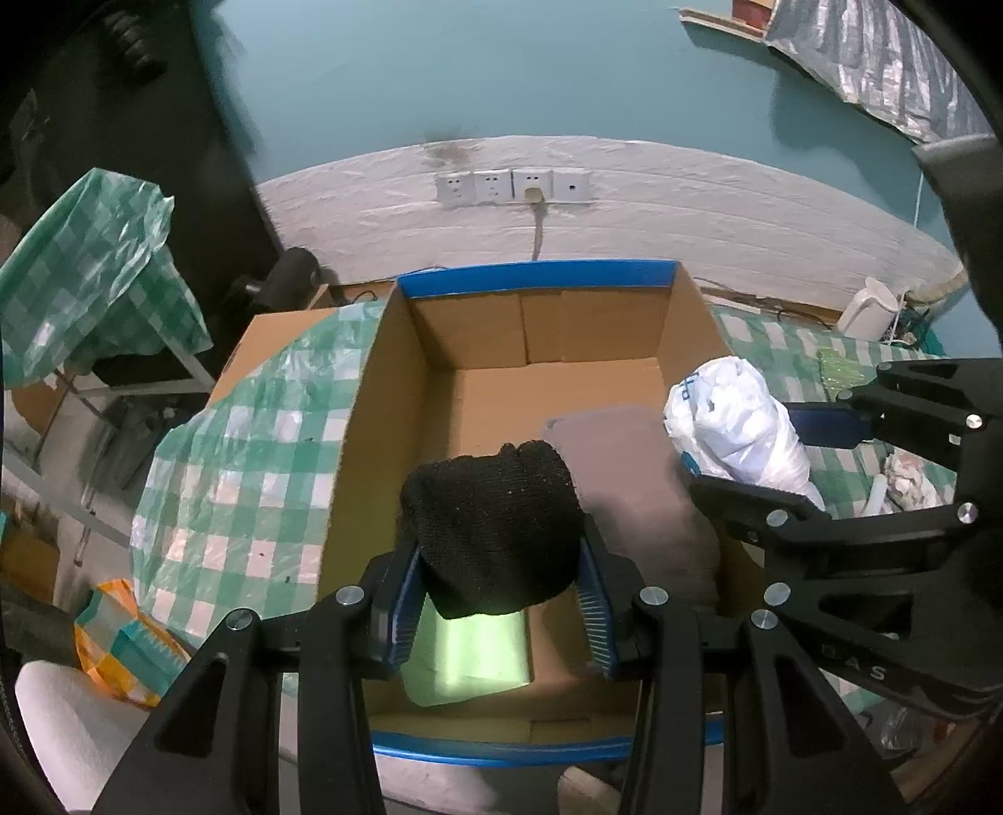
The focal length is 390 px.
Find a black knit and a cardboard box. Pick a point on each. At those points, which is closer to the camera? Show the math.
Black knit: pixel (496, 525), depth ~ 10.0 cm
Cardboard box: pixel (482, 355), depth ~ 34.8 cm
Depths: 10.0 < 34.8
Closer to the camera: black knit
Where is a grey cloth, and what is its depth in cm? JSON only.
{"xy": [621, 459], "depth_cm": 26.5}
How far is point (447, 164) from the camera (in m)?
0.695
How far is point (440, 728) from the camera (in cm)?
15.8
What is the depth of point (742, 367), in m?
0.124
